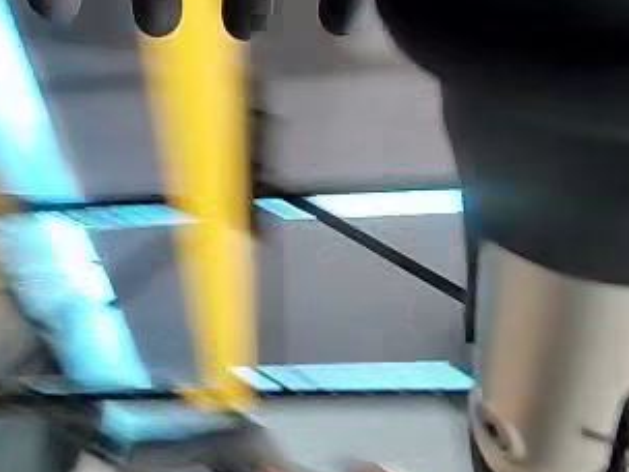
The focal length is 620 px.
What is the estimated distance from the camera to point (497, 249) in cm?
12.7

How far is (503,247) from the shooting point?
0.125 m

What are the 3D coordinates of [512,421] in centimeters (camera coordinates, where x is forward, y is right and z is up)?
(16.9, 4.8, -4.5)

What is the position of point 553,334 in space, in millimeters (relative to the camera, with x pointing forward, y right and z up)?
(137, 48, -19)

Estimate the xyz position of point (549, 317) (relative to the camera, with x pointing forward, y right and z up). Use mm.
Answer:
(134, 46, -16)

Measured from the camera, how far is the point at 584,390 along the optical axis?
0.147m

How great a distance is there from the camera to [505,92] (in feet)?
0.245

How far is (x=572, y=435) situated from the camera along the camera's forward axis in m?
0.160

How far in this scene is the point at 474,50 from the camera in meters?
0.073

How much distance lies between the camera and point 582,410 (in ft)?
0.500

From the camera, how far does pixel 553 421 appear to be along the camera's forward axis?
15.9 cm

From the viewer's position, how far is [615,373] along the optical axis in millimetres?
140
